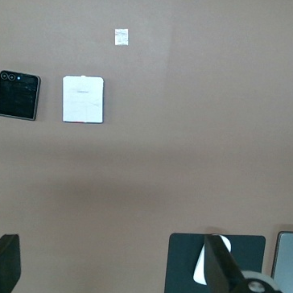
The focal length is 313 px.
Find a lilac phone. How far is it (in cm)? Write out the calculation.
Position in the image: (84, 99)
Opposite edges: (83, 76), (83, 122)
Apparent span = 122 - 76 = 46 px
Real span ≈ 8.7 cm
Depth = focal length * real span / apparent span = 313 * 8.7 / 46 = 59.2 cm
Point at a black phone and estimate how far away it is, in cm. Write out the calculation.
Position in the image: (18, 96)
Opposite edges: (14, 118), (21, 73)
Apparent span = sqrt((21 - 14)^2 + (118 - 73)^2) = 46 px
Real span ≈ 8.3 cm
Depth = focal length * real span / apparent span = 313 * 8.3 / 46 = 56.5 cm
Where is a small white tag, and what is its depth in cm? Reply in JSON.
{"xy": [122, 36], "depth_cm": 58.1}
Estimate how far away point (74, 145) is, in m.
0.60
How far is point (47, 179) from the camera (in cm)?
60.9
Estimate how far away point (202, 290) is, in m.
0.66
